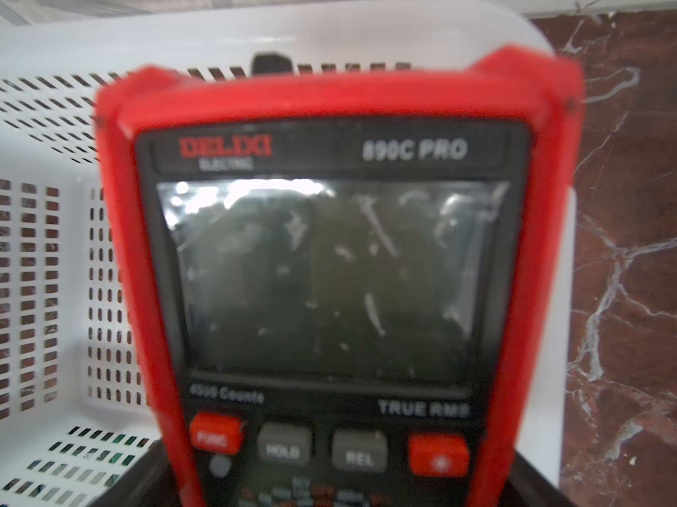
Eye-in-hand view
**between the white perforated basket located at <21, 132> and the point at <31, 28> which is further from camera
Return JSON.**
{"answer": "white perforated basket located at <21, 132>"}

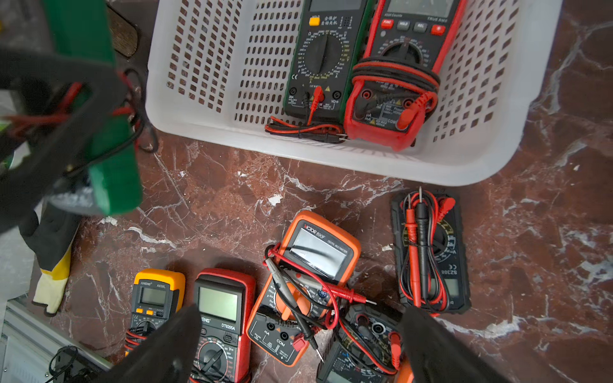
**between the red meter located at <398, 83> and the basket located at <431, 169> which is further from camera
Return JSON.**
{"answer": "red meter"}

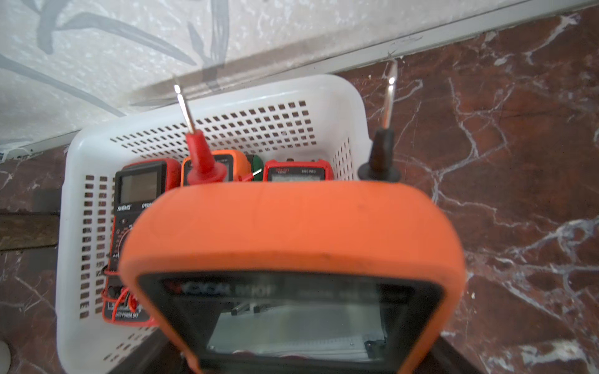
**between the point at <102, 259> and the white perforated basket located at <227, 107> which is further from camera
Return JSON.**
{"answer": "point at <102, 259>"}

